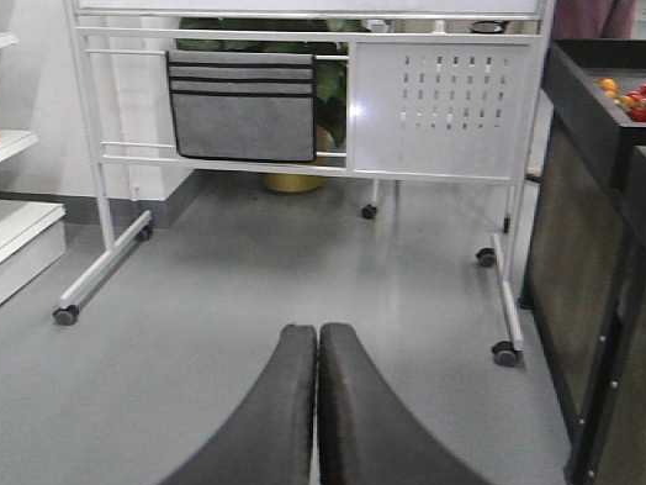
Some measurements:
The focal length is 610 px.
1. What's the z-distance of point 513,52 from the camera? (Unit: feet)
~4.8 feet.
2. Camera-to-point 69,309 range? (Unit: feet)
~5.6 feet.
3. Say which is nearer to the lens: point 560,268 or point 601,325.
Point 601,325.
